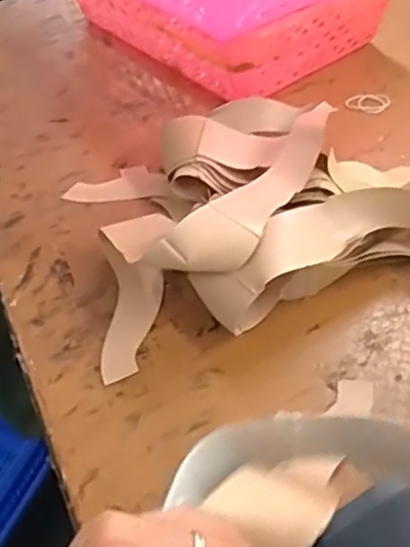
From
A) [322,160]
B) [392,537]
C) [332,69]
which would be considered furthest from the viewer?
[332,69]

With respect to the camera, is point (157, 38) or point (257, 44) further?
point (157, 38)

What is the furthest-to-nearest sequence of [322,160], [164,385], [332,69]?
[332,69] → [322,160] → [164,385]

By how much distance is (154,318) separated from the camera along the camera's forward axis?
54.7 centimetres

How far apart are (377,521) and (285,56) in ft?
1.634

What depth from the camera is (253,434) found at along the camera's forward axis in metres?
0.363

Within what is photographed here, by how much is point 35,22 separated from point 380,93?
0.504 m

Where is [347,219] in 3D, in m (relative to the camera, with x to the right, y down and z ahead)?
(0.120, -0.045, 0.533)

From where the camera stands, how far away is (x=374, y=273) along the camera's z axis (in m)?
0.565

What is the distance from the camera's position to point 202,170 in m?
0.604

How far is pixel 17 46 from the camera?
88.0 centimetres

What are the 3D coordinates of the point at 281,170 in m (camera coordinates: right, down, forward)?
(0.072, -0.096, 0.600)

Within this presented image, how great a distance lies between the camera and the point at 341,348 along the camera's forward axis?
1.696ft

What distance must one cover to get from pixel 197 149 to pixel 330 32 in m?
0.263

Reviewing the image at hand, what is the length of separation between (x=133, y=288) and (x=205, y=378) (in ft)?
0.362

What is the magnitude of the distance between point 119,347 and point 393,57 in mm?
527

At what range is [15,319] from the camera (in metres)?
0.567

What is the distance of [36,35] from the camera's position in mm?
900

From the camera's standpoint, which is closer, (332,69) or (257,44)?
(257,44)

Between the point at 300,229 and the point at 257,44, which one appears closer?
the point at 300,229

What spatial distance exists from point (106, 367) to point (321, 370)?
16.6 cm

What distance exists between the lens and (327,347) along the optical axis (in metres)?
0.519

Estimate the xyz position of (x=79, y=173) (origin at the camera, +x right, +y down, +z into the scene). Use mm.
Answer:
(-130, -105, 685)
